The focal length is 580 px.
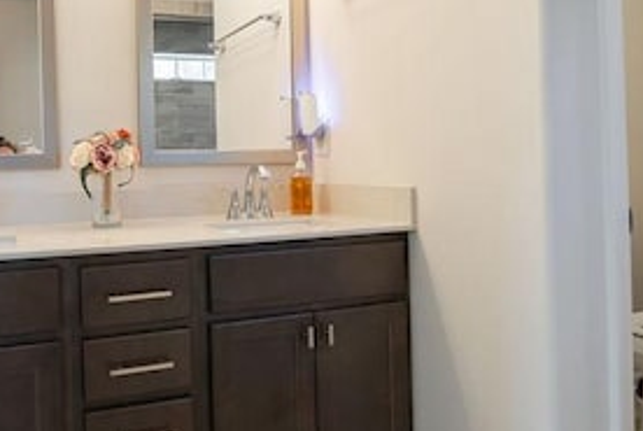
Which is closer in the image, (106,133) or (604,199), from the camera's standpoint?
(604,199)

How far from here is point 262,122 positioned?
216 cm

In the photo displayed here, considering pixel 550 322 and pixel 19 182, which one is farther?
pixel 19 182

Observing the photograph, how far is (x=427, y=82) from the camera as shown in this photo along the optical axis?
5.49ft

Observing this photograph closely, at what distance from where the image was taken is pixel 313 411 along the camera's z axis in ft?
5.51

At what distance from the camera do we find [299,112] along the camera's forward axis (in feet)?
7.16

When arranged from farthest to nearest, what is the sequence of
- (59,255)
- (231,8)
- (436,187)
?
1. (231,8)
2. (436,187)
3. (59,255)

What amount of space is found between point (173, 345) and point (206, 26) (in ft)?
3.80

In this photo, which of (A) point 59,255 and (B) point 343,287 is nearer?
(A) point 59,255

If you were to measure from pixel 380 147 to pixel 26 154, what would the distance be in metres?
1.15

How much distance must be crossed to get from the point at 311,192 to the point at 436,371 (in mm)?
750

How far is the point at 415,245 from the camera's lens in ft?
5.87

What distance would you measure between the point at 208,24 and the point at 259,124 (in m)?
0.41

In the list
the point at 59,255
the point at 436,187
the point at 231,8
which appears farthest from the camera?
the point at 231,8

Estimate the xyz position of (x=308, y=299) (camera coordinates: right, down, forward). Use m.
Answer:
(-0.06, 0.22, 1.66)

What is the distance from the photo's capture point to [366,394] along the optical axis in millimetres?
1765

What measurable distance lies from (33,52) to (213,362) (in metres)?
1.15

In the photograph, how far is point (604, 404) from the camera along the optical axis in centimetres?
149

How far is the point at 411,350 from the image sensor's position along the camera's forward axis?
1.83m

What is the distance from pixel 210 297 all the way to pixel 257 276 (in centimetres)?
14

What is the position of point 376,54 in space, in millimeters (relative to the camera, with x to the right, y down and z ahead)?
(153, -514, 1868)

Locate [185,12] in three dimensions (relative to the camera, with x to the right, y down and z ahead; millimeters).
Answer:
(-497, -731, 1977)

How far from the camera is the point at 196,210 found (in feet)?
6.74
